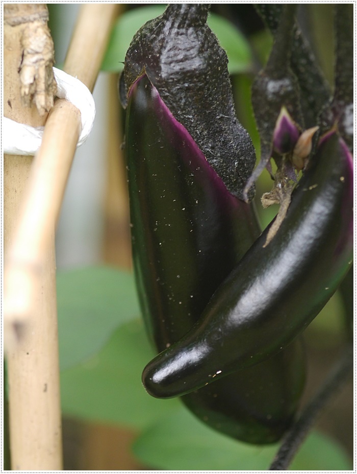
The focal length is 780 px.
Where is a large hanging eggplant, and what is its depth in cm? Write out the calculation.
Location: (197, 209)
Edges: (157, 19), (239, 439)
Size in the image = √((239 − 157)² + (439 − 19)²) = 428 px
True size ≈ 15.8 cm
Distance from the camera = focal length × true size / size in the image = 780 × 15.8 / 428 = 28.8 cm
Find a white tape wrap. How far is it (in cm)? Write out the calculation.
Location: (33, 135)
Edges: (3, 151), (90, 91)
Size in the image = √((90 − 3)² + (151 − 91)²) = 106 px
True size ≈ 3.6 cm
Distance from the camera = focal length × true size / size in the image = 780 × 3.6 / 106 = 26.5 cm
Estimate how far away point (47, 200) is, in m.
0.223
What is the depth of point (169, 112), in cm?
27.2
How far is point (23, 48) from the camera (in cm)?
26.3
